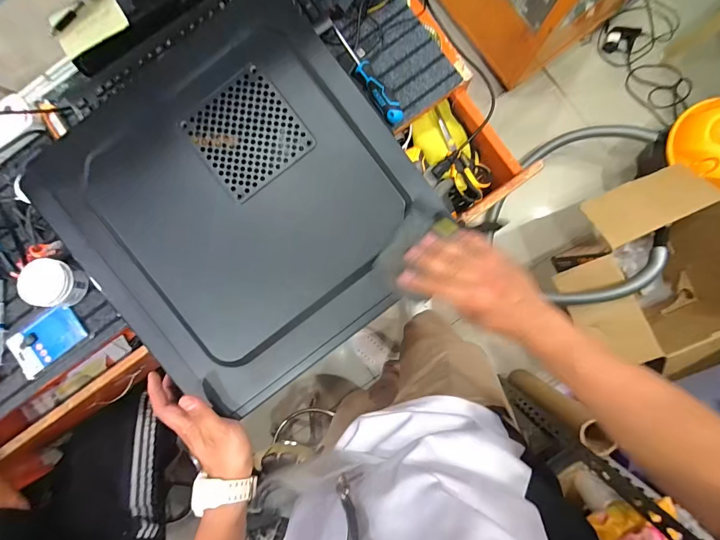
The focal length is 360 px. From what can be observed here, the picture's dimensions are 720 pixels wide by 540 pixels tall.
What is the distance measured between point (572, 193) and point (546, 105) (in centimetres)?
40.2

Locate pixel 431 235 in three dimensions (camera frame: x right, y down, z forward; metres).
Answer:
(0.085, -0.041, 0.422)

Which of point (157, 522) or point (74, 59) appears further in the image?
point (157, 522)

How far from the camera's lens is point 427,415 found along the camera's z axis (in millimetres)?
492

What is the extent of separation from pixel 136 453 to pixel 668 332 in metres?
1.576

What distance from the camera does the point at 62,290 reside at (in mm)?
584

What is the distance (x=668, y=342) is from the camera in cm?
114.5

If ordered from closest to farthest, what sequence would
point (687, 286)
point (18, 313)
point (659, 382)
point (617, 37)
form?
point (659, 382), point (18, 313), point (687, 286), point (617, 37)

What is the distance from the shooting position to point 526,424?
99.9cm

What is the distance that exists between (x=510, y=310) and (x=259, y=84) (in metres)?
0.395

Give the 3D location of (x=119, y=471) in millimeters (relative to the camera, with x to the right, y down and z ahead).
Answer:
(-558, 467, 824)

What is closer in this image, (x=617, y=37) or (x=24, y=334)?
(x=24, y=334)

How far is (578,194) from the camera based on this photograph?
1.391 meters

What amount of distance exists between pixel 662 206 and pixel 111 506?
1.637 metres

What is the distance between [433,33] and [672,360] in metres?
1.049

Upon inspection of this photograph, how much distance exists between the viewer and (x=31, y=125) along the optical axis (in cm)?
62.6

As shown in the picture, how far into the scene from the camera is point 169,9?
595mm

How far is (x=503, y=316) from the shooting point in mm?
407

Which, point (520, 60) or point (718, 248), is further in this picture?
point (520, 60)

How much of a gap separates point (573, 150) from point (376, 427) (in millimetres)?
1368

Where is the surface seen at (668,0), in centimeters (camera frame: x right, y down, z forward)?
(123.8, -108.3, 142.7)

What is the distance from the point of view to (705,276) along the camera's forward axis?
1113mm

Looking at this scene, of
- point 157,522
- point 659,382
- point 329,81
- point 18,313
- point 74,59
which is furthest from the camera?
point 157,522
